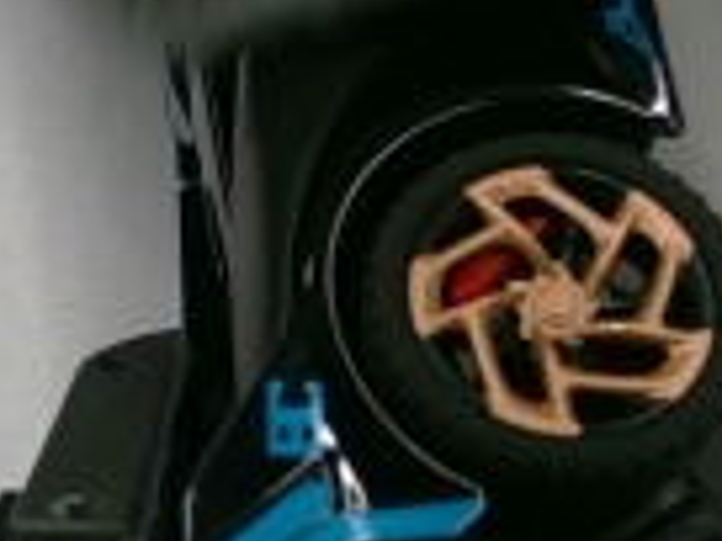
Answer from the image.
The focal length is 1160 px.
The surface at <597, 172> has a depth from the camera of 7.3 cm.
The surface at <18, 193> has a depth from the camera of 14.7 cm.
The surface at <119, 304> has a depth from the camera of 13.9 cm.
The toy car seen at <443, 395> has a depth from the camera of 6.6 cm.
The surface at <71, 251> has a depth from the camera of 14.3 cm.
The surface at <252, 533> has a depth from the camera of 6.9 cm.
